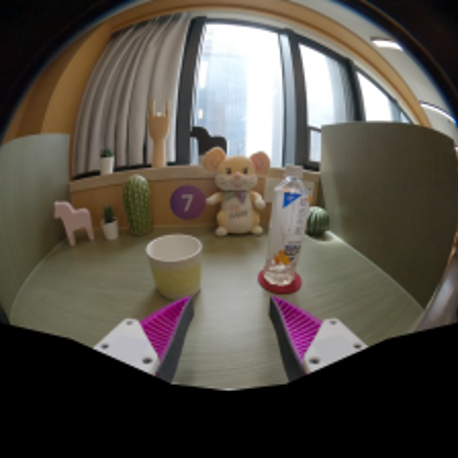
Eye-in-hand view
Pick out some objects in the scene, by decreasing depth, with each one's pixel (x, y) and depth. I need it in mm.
- purple round sign: [187, 203], 578 mm
- black horse figurine: [205, 142], 576 mm
- wooden hand figurine: [158, 125], 540 mm
- round green cactus: [317, 219], 525 mm
- small potted cactus: [107, 158], 481 mm
- plush mouse toy: [236, 178], 468 mm
- small potted cactus: [109, 221], 465 mm
- tall green cactus: [135, 191], 453 mm
- red round coaster: [293, 287], 309 mm
- clear plastic bottle: [289, 199], 260 mm
- yellow paper cup: [174, 260], 242 mm

